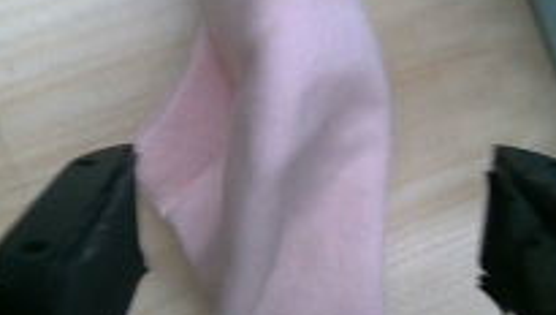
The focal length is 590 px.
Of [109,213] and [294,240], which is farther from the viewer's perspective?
[294,240]

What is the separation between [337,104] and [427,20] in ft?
0.13

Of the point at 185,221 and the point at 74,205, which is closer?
the point at 74,205

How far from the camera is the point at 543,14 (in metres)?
0.17

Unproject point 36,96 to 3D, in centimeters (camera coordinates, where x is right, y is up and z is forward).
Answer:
(-6.5, 1.6, 15.6)

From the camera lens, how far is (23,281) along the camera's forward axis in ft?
0.22

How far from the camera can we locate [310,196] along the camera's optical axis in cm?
16.4

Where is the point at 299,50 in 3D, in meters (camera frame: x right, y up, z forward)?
(0.005, 0.027, 0.148)

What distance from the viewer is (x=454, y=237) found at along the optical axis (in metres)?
0.17

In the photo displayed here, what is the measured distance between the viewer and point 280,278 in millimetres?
165

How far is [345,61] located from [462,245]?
6.4 cm

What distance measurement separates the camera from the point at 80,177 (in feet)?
0.29

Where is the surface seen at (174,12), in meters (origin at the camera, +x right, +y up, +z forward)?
(-0.028, 0.040, 0.161)

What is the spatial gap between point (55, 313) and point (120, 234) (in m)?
0.02

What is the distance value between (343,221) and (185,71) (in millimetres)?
60

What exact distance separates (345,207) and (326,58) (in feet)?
0.14

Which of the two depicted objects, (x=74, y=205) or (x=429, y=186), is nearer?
(x=74, y=205)

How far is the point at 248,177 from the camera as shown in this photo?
0.494 ft

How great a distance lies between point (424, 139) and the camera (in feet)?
0.56

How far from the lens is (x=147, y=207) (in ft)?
0.53

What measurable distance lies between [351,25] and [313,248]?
62 mm
